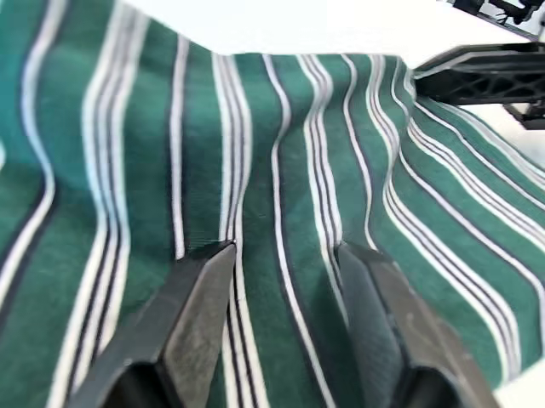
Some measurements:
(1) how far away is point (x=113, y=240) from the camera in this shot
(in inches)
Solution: approx. 3.2 in
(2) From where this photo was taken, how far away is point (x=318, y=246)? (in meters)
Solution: approx. 0.102 m
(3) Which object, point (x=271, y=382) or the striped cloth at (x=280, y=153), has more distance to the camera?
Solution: the striped cloth at (x=280, y=153)
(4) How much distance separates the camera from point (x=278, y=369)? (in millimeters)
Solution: approx. 80 mm
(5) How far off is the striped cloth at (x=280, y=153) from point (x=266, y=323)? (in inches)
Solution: approx. 2.5 in
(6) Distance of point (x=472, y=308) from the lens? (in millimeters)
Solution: approx. 94 mm
